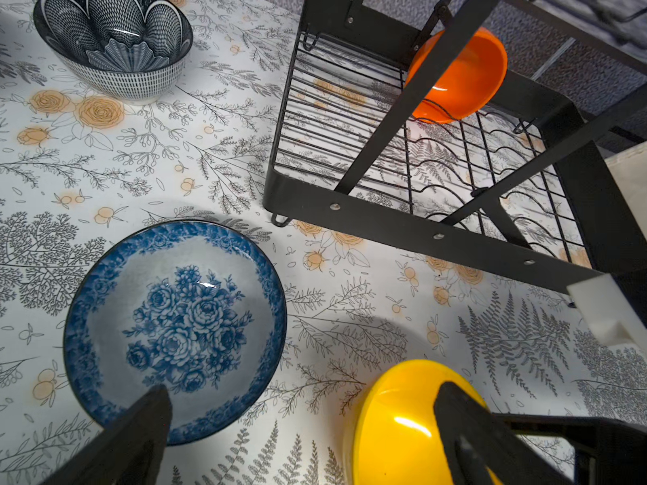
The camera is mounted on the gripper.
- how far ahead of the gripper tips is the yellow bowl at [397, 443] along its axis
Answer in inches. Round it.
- 2 inches
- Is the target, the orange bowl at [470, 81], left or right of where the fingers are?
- right
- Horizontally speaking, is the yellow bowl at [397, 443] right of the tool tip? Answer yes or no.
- yes
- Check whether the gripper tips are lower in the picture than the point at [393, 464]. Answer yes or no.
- no
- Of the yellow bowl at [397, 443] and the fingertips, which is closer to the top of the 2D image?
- the fingertips
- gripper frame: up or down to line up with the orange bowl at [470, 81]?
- up
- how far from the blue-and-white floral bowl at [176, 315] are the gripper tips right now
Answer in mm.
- 138 millimetres
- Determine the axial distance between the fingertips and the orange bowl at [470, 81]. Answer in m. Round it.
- 0.33 metres
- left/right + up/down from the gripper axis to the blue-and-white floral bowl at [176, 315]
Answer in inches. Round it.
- left 4 inches; down 2 inches
